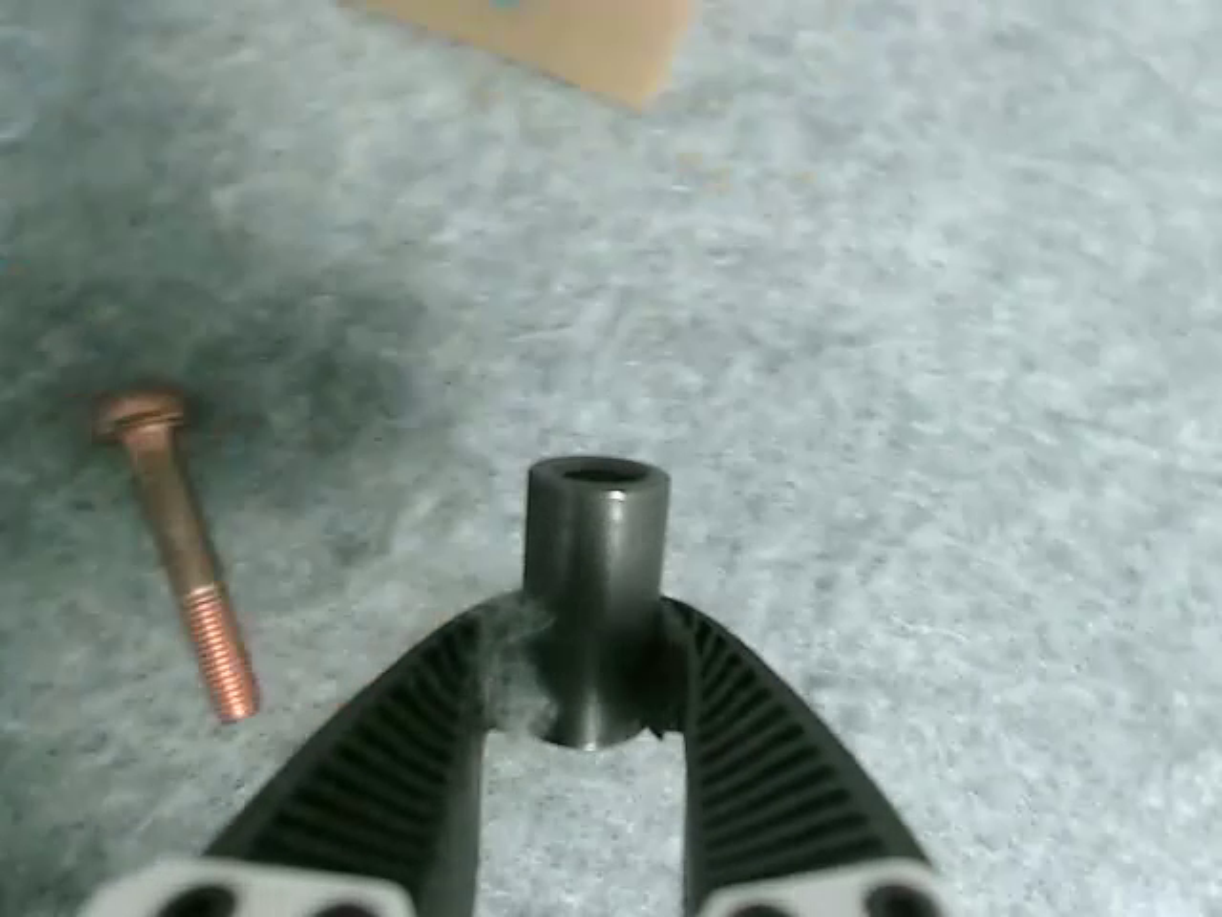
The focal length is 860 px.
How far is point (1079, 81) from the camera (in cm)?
25.0
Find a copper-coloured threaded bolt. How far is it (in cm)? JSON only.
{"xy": [178, 554], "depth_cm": 18.7}
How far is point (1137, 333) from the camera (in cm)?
24.3
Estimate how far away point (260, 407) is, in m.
0.20
